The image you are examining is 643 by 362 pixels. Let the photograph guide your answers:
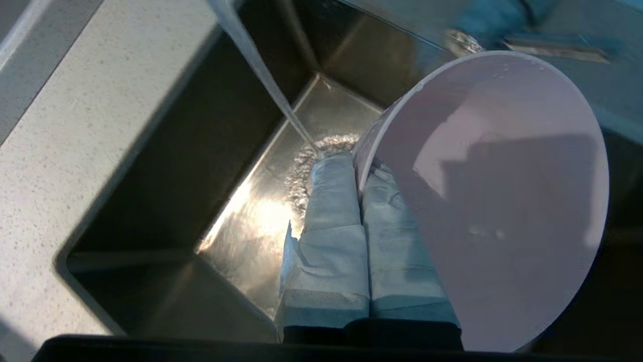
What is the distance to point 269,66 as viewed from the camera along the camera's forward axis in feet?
1.505

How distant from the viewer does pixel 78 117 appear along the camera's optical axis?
1.215 feet

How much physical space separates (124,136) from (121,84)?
0.063m

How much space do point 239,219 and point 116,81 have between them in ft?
0.893

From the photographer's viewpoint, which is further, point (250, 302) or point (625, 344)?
point (250, 302)

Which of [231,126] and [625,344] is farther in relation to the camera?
[231,126]

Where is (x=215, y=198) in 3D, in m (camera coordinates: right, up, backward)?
(-0.177, -0.028, -0.531)

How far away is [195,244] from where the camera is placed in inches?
21.51

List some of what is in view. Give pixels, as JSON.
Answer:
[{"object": "pale pink bowl", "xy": [498, 195]}]

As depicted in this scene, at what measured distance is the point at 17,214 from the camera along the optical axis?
1.196 ft

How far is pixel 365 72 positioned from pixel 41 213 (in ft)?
1.406

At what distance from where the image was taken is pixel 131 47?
14.63 inches

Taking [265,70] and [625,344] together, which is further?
[265,70]

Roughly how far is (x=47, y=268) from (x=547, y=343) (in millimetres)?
581

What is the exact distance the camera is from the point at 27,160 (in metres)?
0.375

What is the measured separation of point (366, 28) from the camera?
35.5cm

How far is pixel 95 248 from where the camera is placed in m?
0.381

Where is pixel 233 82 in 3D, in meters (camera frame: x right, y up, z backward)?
(-0.117, 0.128, -0.419)
